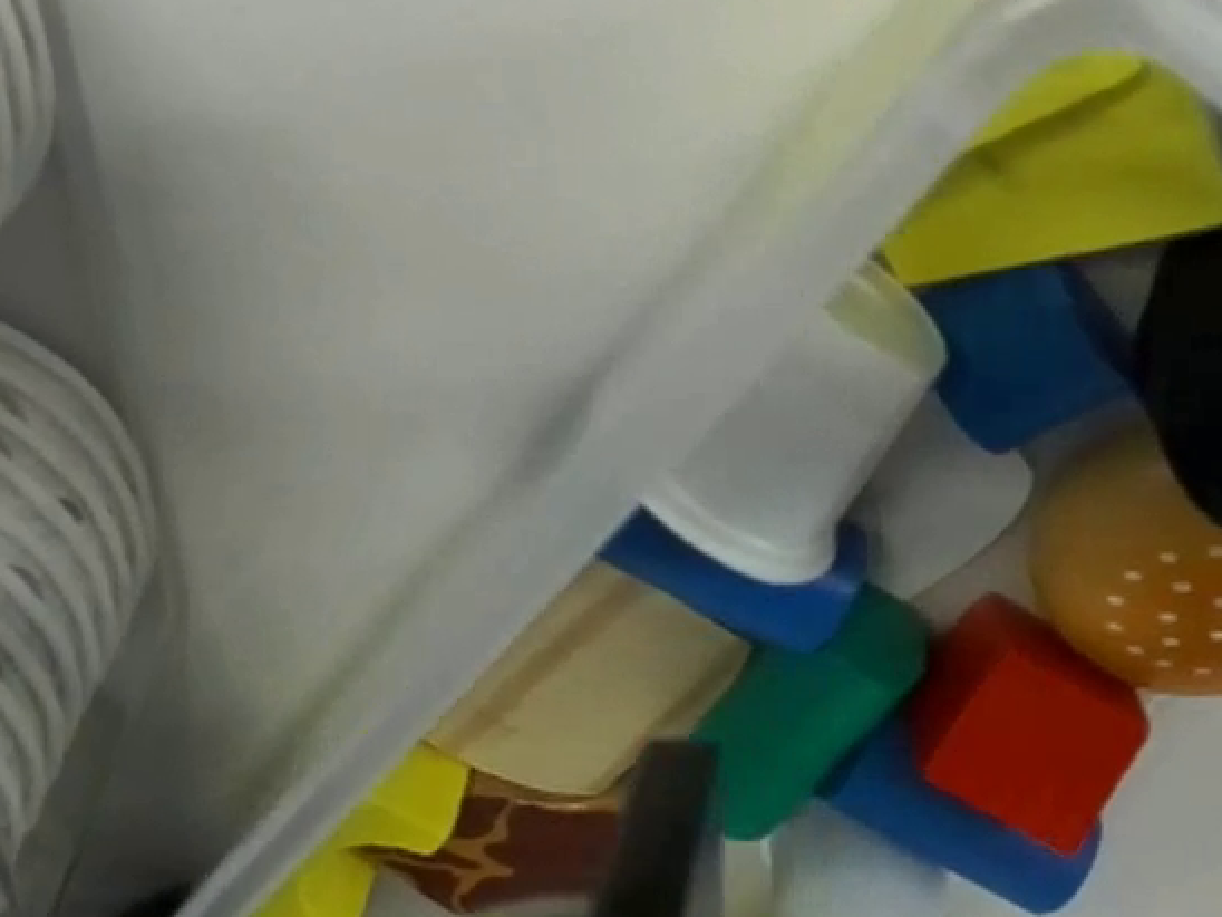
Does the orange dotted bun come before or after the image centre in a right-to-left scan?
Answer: Before.
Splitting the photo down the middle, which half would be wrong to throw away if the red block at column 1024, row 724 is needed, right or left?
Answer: Right.
